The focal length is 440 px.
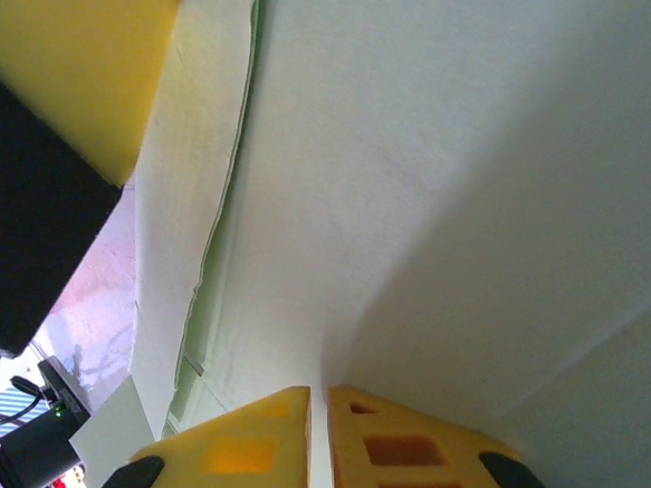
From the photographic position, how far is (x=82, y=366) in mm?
330

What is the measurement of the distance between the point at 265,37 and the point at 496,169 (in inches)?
1.54

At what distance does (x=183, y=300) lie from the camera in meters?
0.125

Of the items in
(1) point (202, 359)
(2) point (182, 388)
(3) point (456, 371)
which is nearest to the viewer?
(3) point (456, 371)

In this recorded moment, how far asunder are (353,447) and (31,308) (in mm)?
53

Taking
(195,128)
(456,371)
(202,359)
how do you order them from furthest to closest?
(202,359), (195,128), (456,371)

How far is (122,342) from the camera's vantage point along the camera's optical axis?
20.9cm

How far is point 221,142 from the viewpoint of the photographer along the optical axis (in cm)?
8.1

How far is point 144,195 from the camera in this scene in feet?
0.386

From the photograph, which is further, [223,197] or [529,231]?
[223,197]

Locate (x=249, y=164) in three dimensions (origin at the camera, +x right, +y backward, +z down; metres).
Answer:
(-0.014, -0.079, -0.014)

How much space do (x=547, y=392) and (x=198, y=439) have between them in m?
0.051

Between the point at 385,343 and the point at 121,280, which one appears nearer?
the point at 385,343

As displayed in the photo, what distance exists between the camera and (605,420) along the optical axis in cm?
5.4

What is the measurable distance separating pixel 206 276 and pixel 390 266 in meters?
0.061

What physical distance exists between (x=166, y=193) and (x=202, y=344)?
0.048m

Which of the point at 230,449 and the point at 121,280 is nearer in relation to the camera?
the point at 230,449

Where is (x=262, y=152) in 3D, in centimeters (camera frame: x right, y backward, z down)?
(-1.1, -7.5, -1.6)

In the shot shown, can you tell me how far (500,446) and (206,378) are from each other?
9.7cm

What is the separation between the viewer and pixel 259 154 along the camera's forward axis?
0.076 m

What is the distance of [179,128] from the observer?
91mm

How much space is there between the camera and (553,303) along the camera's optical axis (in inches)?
1.95

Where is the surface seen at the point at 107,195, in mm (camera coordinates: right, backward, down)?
(-33, -65, -7)
